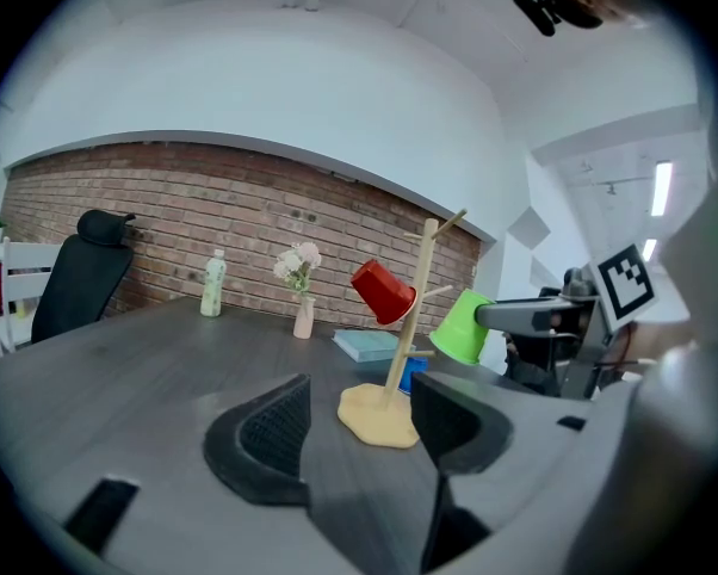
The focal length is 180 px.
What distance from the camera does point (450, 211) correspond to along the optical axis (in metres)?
0.816

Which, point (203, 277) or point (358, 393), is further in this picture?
point (203, 277)

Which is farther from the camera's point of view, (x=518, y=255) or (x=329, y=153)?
(x=518, y=255)

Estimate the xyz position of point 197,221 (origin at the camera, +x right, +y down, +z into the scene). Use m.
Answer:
(-0.694, -0.281, 0.589)

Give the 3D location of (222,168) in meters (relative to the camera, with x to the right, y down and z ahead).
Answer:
(-0.607, -0.525, 0.592)

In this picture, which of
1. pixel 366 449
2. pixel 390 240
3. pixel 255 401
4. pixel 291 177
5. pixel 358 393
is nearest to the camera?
pixel 255 401

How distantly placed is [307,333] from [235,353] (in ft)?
0.794

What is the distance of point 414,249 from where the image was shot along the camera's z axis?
36.07 inches

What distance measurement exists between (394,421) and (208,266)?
25.56 inches

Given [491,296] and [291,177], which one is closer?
[291,177]

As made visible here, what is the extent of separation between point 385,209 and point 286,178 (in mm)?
489

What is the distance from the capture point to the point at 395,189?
2.472ft

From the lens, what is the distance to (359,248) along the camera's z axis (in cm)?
82.4

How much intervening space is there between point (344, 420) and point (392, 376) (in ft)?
0.340

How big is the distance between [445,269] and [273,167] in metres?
1.038

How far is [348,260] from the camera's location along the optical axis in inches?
32.03

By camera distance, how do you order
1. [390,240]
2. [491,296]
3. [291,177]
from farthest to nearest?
[491,296] → [390,240] → [291,177]

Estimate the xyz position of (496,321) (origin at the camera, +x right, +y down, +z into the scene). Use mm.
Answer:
(141, 36, 157)

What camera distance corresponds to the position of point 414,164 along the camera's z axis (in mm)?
722

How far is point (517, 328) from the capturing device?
14.0 centimetres

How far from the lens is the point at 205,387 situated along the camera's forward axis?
0.218 metres

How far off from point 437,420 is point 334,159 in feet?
2.640

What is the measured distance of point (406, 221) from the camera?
88.6cm
